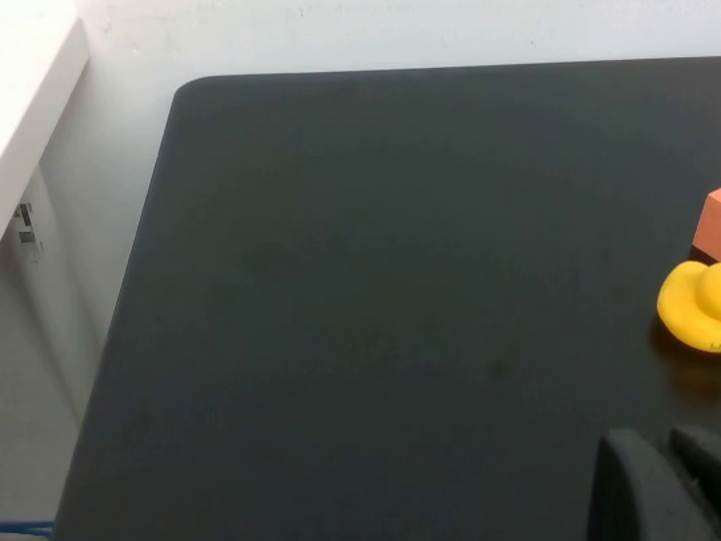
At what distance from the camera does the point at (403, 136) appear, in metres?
It's roughly 0.603 m from the lens.
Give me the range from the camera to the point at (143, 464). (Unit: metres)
0.373 m or so.
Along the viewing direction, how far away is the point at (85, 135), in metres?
That's 0.735 m.
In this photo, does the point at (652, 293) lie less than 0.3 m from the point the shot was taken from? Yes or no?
no
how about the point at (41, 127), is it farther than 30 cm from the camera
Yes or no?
yes
